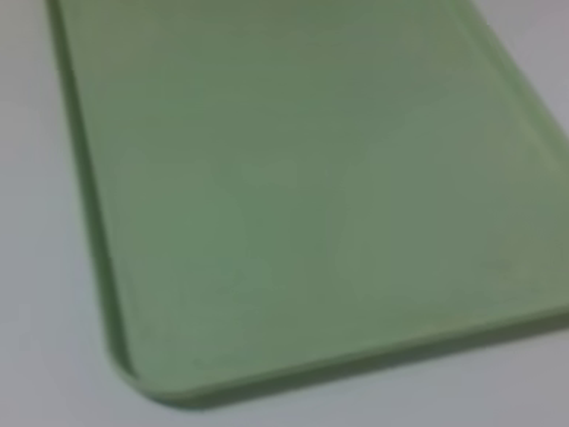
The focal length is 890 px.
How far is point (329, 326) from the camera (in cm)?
43.3
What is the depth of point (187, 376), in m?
0.42
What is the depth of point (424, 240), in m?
0.46
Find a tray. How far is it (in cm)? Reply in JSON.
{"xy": [328, 179], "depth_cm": 49.2}
